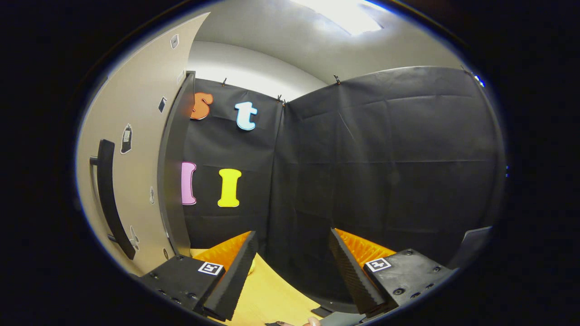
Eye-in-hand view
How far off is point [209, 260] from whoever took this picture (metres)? 0.073 m
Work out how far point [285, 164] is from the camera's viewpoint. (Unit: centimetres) 96.9 cm
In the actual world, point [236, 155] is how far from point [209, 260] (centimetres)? 88.4 cm
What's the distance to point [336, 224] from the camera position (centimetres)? 64.1 cm
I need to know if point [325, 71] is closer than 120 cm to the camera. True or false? false
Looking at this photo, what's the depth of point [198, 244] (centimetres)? 67.4 cm
